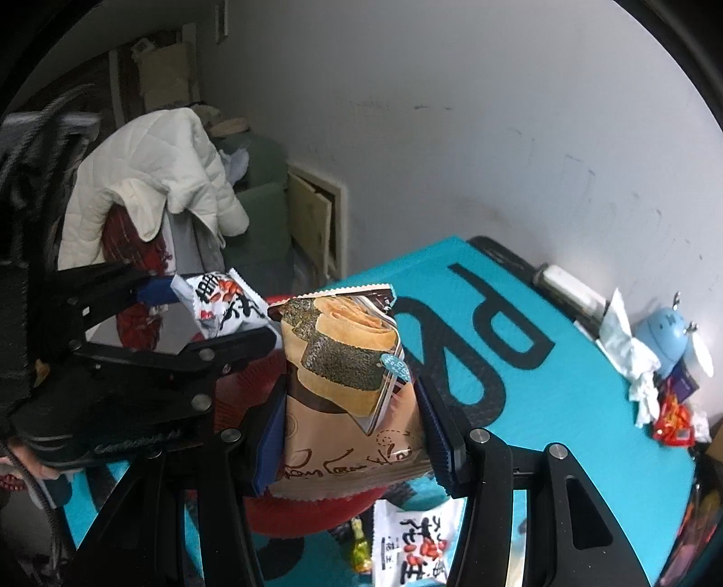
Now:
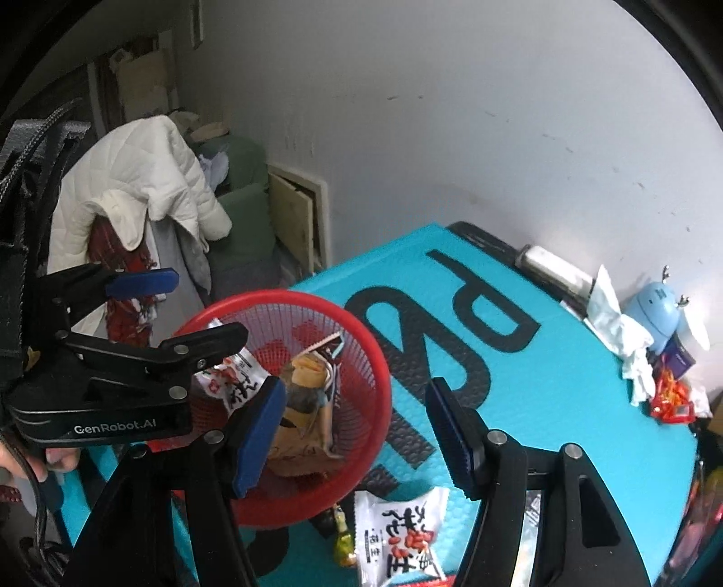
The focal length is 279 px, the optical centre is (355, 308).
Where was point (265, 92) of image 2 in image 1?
[289, 92]
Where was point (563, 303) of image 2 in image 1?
[576, 323]
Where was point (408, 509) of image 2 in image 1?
[425, 518]
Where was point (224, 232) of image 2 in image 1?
[241, 229]
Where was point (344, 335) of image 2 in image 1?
hidden
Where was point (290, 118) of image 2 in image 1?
[314, 120]
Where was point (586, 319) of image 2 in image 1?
[598, 341]
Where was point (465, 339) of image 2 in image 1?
[483, 354]
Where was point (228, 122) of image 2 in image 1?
[249, 119]
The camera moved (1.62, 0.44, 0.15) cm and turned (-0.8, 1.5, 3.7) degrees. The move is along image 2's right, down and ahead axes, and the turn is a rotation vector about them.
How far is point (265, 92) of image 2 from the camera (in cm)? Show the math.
Same point in image 1: (289, 92)
Lens distortion: too large to triangulate
Depth by eye ≈ 72.5 cm
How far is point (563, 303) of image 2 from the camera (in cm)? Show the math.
Same point in image 1: (576, 323)
Lens distortion: too large to triangulate
Depth by eye ≈ 29.9 cm
